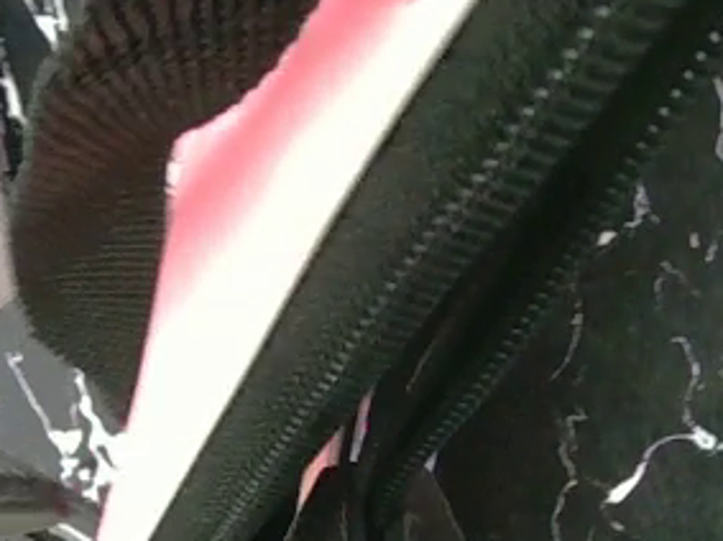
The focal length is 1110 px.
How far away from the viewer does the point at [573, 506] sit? 311 millimetres
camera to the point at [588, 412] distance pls 295 millimetres
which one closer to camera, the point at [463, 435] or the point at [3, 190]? the point at [463, 435]
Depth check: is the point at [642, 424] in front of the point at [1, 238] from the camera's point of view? yes
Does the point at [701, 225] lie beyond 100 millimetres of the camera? yes
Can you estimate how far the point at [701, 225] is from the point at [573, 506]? 99 millimetres
